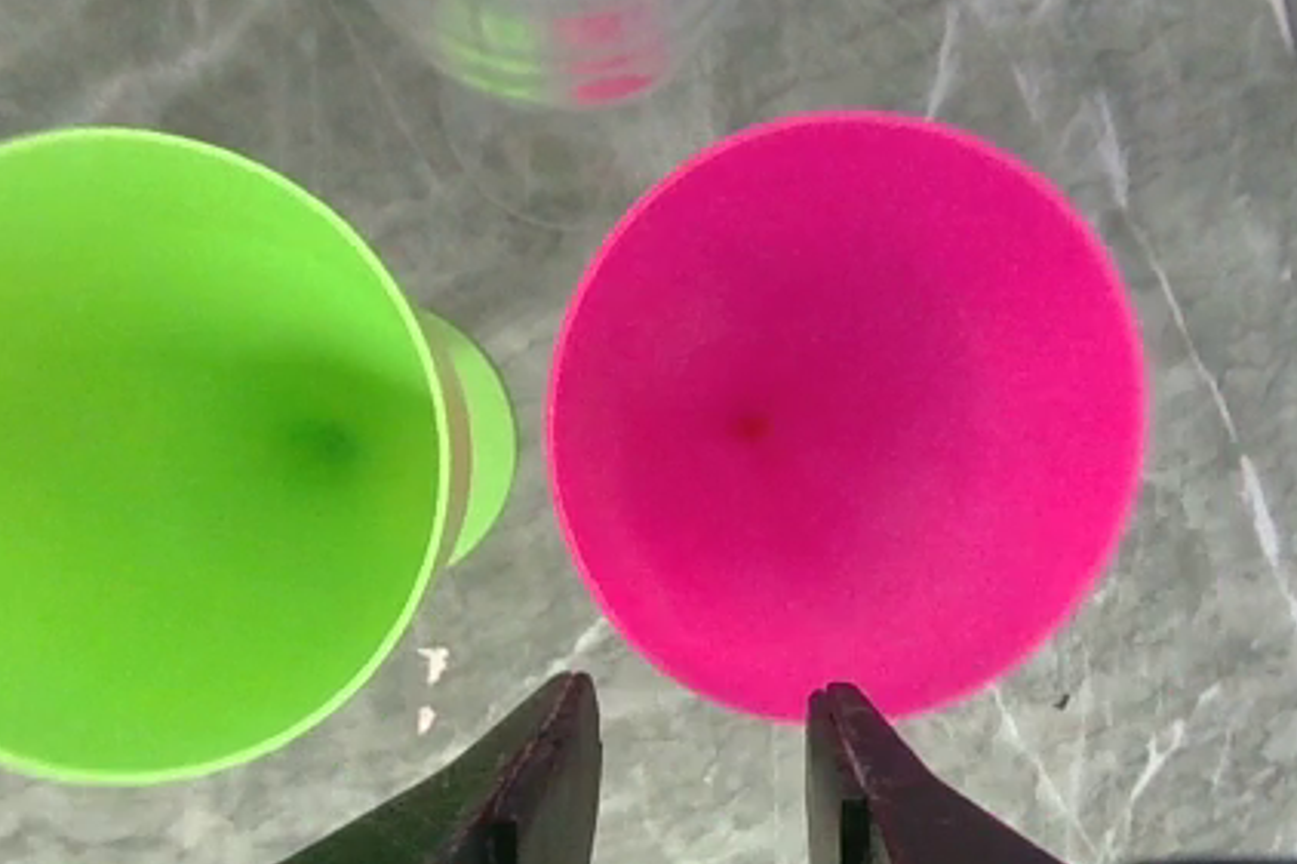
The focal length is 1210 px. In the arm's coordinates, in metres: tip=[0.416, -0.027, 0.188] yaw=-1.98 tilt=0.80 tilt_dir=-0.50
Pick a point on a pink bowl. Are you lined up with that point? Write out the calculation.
Pink bowl: pixel (843, 395)
Spot straight below the gripper: (709, 653)
Gap right in the picture ≈ 0.027 m
Gap up in the picture ≈ 0.040 m
Picture right, in the arm's axes = (cos(yaw), sin(yaw)) = (cos(-1.98), sin(-1.98)) = (-0.398, -0.917)
Picture up, in the arm's axes = (-sin(yaw), cos(yaw)) = (0.917, -0.398)
Move = gap right * picture right + gap up * picture up = 0.027 * (-0.398, -0.917) + 0.040 * (0.917, -0.398) = (0.026, -0.041) m
New position = tip + move = (0.416, -0.027) + (0.026, -0.041) = (0.442, -0.068) m
Length of the move = sqrt(0.026^2 + (-0.041)^2) = 0.049 m
Lined up (within 0.02 m)? 0.049 >= 0.02, so no
